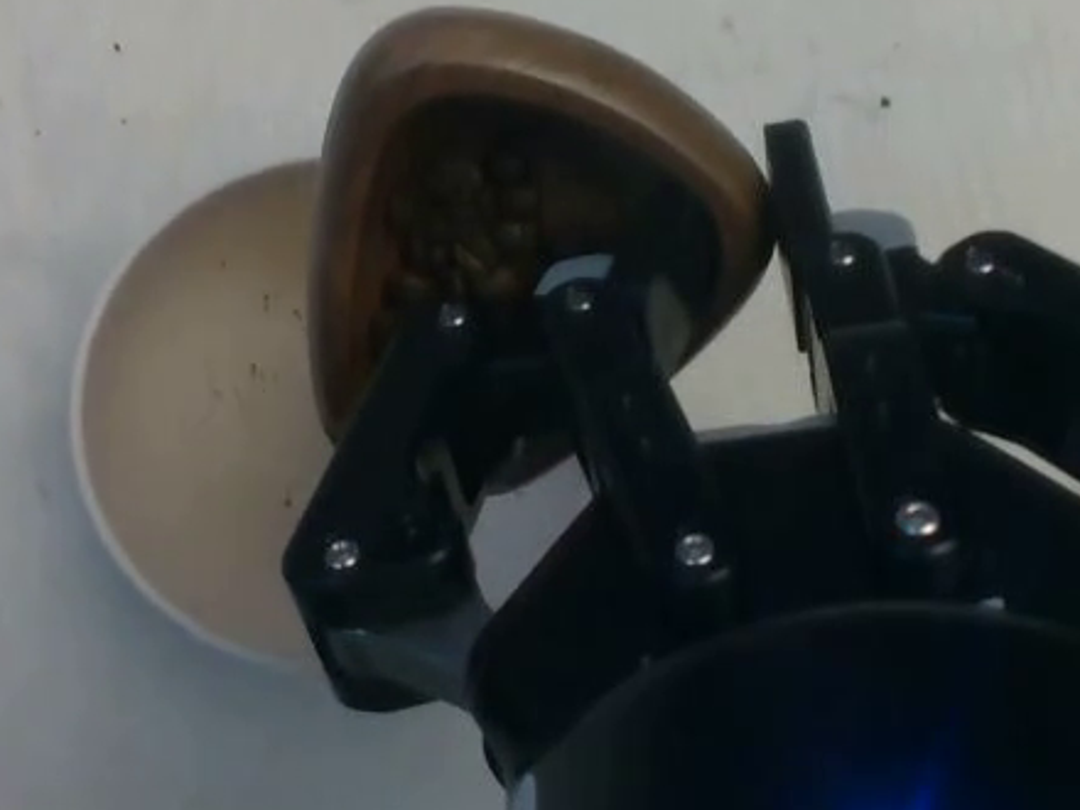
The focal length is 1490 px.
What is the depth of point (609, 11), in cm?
38.8
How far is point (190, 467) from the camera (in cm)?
37.8
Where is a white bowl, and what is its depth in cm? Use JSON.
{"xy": [202, 447], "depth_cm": 38.2}
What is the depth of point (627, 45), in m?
0.39
